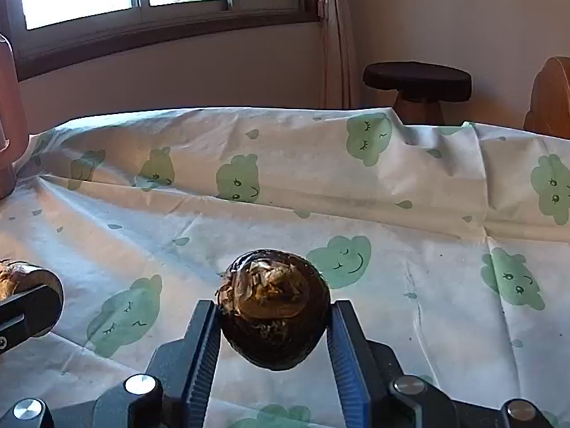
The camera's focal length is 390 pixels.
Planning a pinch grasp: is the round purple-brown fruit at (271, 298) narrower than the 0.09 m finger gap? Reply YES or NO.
YES
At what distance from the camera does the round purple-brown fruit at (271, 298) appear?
The depth is 111 mm.
